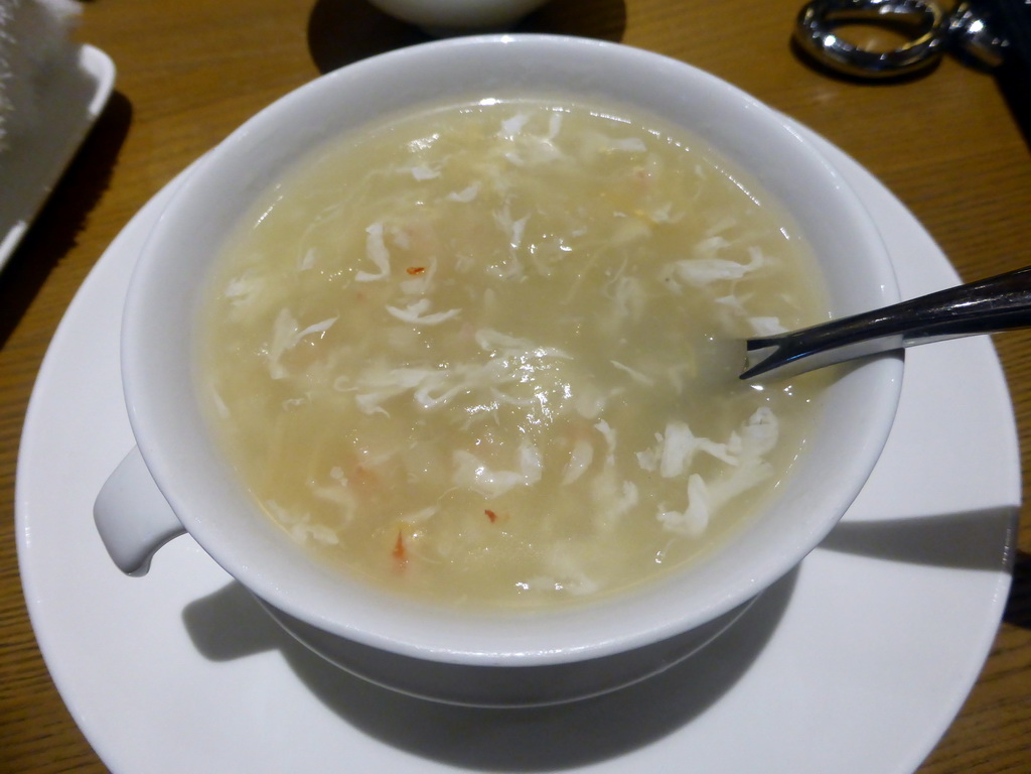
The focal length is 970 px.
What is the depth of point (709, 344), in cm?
16.3
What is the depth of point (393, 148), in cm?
18.8
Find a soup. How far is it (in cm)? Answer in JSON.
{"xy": [507, 351], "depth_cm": 16.1}
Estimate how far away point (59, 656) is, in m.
0.15
